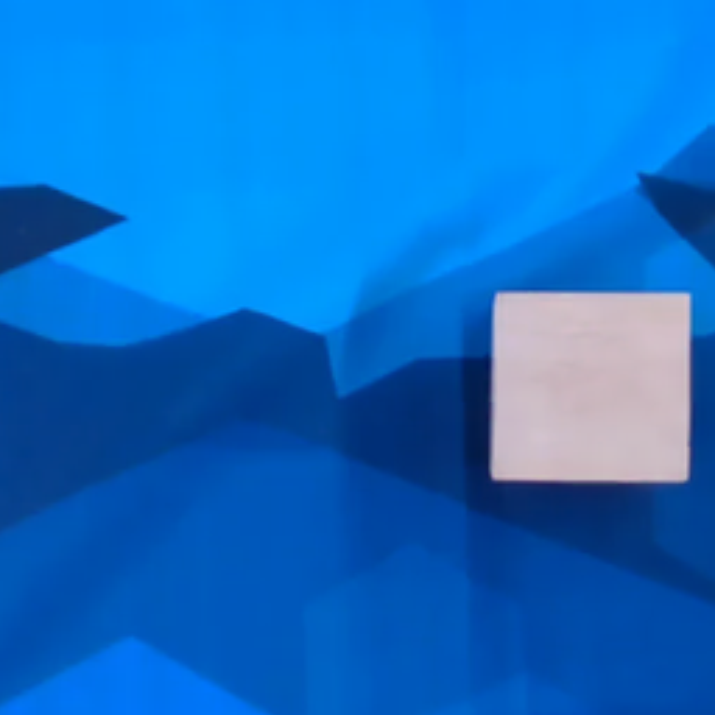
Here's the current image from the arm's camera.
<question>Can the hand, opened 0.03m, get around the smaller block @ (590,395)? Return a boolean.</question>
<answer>false</answer>
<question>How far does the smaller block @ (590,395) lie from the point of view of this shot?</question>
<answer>38.7cm or so.</answer>
